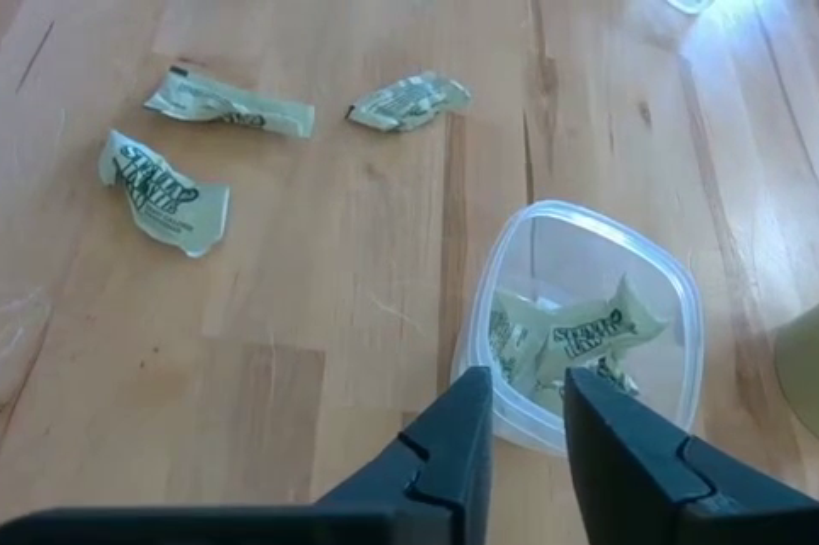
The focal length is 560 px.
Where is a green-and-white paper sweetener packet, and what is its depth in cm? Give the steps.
Location: (179, 206)
Opposite edges: (99, 167), (224, 229)
Size in pixels = sqrt((224 - 99)**2 + (229 - 167)**2) = 140 px
Actual size ~ 4.9 cm
Distance from the camera = focal length * actual size / size in pixels = 560 * 4.9 / 140 = 19.6 cm
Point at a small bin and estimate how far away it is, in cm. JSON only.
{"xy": [564, 253], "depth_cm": 22.8}
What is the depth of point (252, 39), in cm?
25.5
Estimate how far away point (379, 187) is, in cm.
24.8
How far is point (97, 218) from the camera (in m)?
0.198
